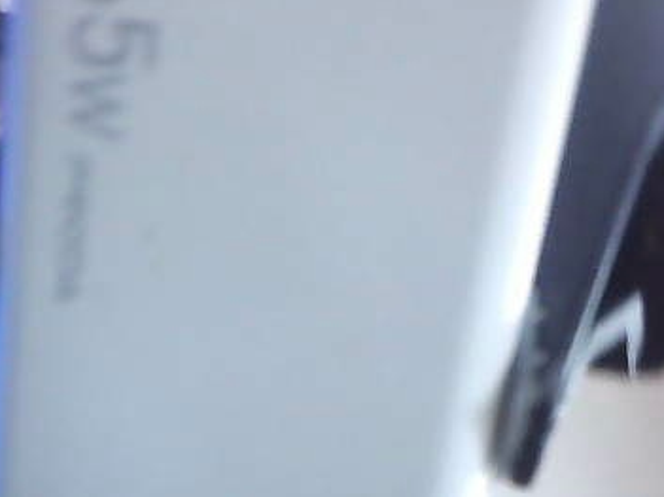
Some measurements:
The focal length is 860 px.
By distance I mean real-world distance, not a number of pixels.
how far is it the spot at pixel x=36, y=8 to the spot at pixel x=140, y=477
roughly 4.5 centimetres
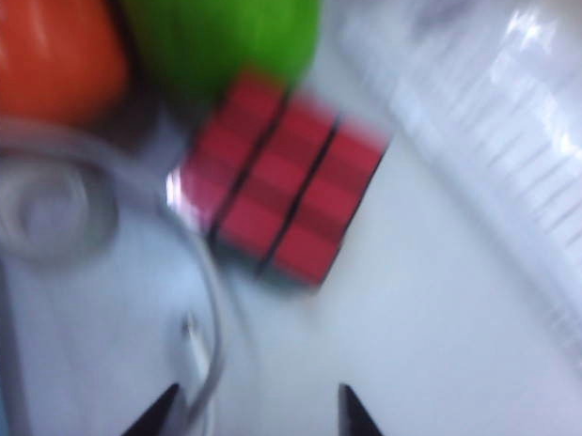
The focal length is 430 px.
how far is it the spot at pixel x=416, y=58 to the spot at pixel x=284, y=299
roughly 12.6 centimetres
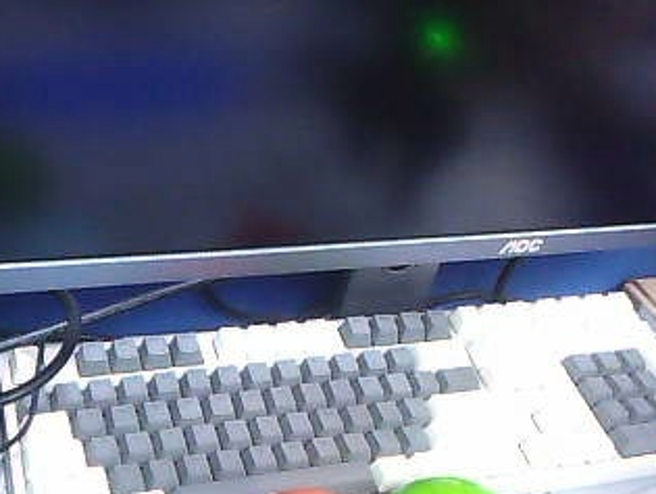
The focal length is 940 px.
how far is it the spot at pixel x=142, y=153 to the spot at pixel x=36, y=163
roughly 4.3 centimetres
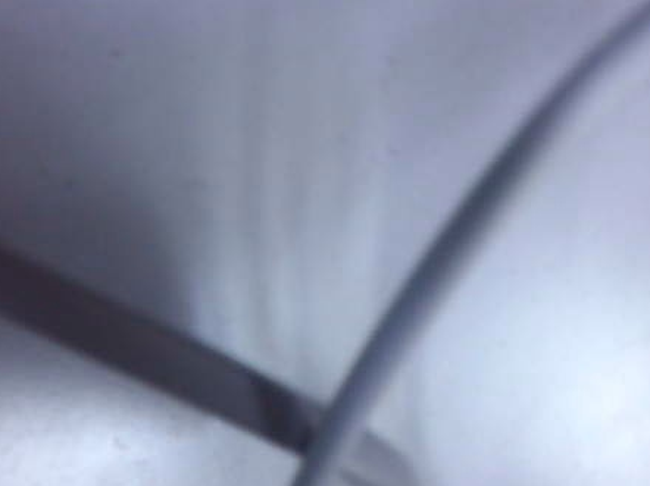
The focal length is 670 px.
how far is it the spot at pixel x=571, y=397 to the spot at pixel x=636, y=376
roughly 1.4 centimetres
